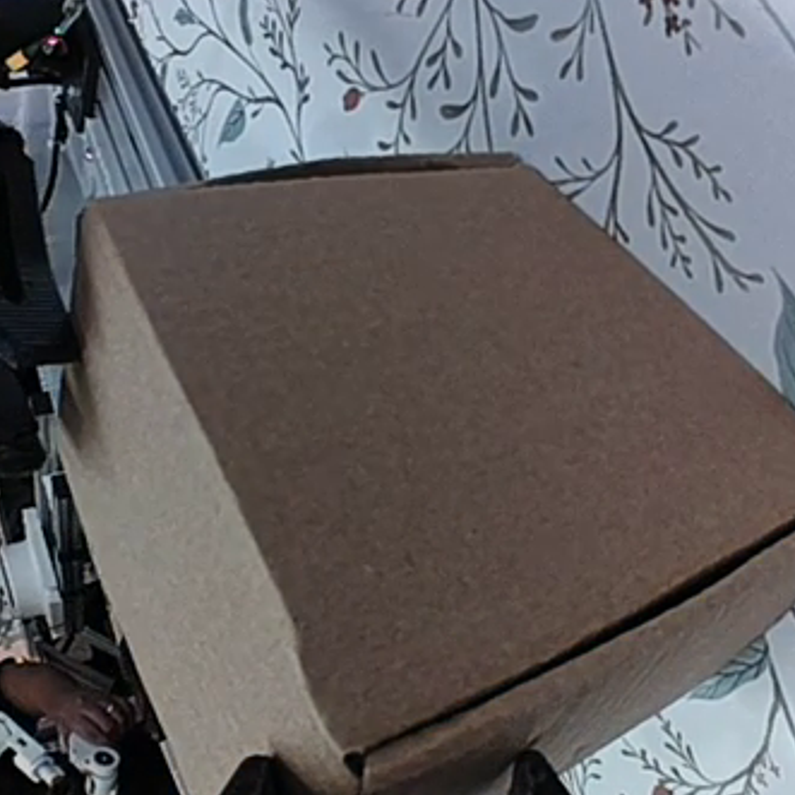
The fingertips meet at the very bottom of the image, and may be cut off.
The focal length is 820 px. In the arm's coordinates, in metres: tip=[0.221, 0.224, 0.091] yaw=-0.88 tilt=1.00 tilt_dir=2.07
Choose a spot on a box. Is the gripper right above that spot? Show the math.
Box: pixel (435, 498)
Going straight down, the gripper lands at: (393, 789)
Gap right in the image ≈ -0.010 m (measured parallel to the ground, though from here the point appears right of the landing spot)
Gap up in the image ≈ 0.033 m
Image right, in the arm's axes = (cos(yaw), sin(yaw)) = (cos(-0.88), sin(-0.88)) = (0.637, -0.771)
Image up, in the arm's axes = (-sin(yaw), cos(yaw)) = (0.771, 0.637)
Move = gap right * image right + gap up * image up = -0.010 * (0.637, -0.771) + 0.033 * (0.771, 0.637) = (0.019, 0.029) m
New position = tip + move = (0.221, 0.224) + (0.019, 0.029) = (0.240, 0.253) m
Distance to move = sqrt(0.019^2 + 0.029^2) = 0.035 m
Lined up (within 0.02 m)? 0.035 >= 0.02, so no
